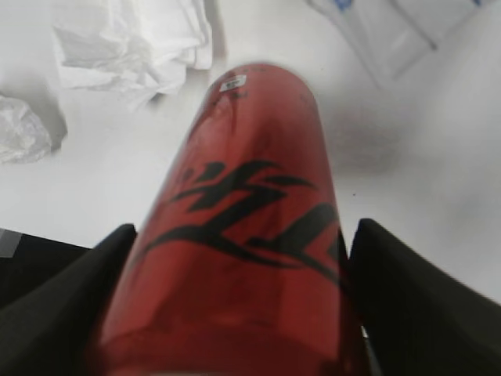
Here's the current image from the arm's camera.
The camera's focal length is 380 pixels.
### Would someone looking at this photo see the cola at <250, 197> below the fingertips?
no

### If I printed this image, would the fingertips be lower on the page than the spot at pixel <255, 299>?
no

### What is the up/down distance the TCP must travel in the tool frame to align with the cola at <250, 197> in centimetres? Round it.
up 3

